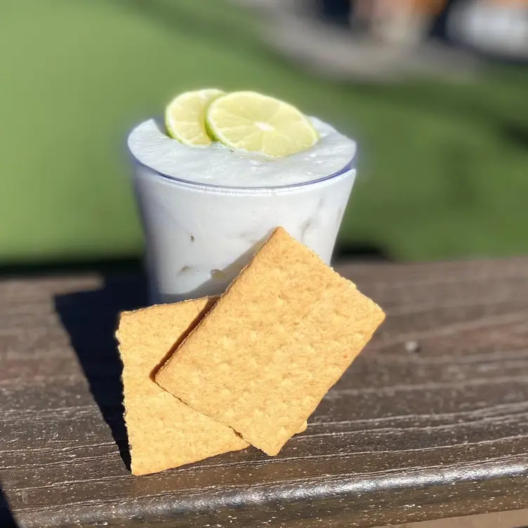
Give me the depth of pixel (225, 140). A rough figure will do.
Answer:
37cm
What depth would a depth sensor at the camera report for the white frozen drink? A rough figure will do.
Answer:
35cm
How far away from the viewer does the lime slice at (260, 125) sit? A rough figure will do.
Answer:
38cm
For this image, determine the depth of the glass rim. A rough figure will do.
Answer:
35cm
How far off is the graham cracker at (272, 343) from whoever took this picture? A rough figure will do.
Answer:
35cm
Can you tell me whether pixel (449, 314) or pixel (200, 453) is closer to the camera?
Answer:
pixel (200, 453)
i need the depth for pixel (298, 414)
A rough figure will do.
Answer:
36cm
